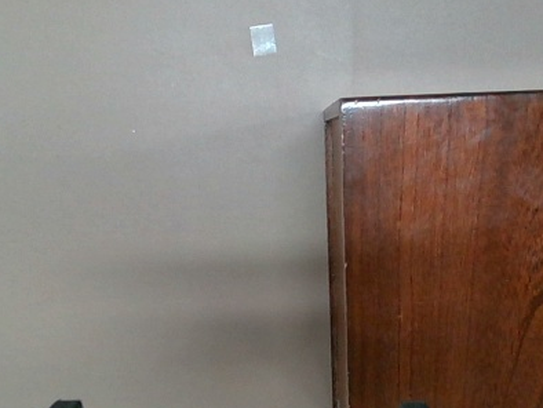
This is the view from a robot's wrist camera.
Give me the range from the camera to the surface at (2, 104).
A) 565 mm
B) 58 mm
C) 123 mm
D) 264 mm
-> A
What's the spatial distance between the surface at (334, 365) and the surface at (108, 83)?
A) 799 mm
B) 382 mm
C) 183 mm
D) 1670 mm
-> B
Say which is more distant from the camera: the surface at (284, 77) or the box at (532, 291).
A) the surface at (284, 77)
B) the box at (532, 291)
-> A
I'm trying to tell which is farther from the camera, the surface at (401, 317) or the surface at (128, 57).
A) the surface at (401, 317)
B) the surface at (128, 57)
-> B
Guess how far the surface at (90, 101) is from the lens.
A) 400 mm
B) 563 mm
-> B
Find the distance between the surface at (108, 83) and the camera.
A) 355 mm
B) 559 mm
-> B
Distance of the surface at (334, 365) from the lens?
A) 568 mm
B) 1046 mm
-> A
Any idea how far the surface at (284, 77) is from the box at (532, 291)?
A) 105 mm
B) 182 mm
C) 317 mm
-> C
